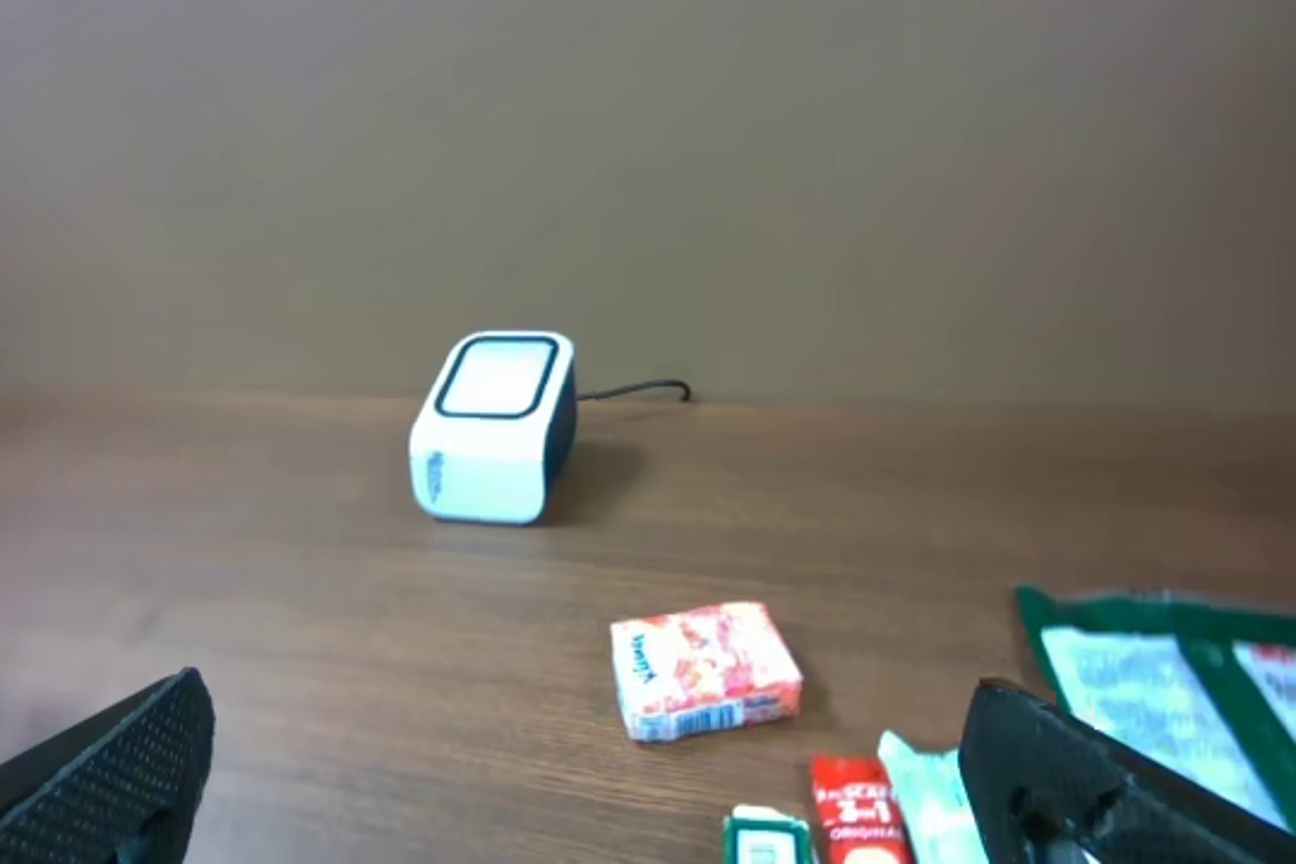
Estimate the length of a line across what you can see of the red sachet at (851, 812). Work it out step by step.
True size: about 2.8 cm
Edge pixels: (821, 819), (896, 802)
Size in pixels = sqrt((896 - 821)^2 + (819 - 802)^2) = 77 px
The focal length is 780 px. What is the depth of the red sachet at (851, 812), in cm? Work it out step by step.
Distance from the camera = focal length * true size / size in pixels = 780 * 2.8 / 77 = 28.4 cm
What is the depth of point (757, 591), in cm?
41.4
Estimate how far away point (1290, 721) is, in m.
0.294
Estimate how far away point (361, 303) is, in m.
0.680
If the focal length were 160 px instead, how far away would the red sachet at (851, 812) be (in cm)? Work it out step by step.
Distance from the camera = focal length * true size / size in pixels = 160 * 2.8 / 77 = 5.8 cm
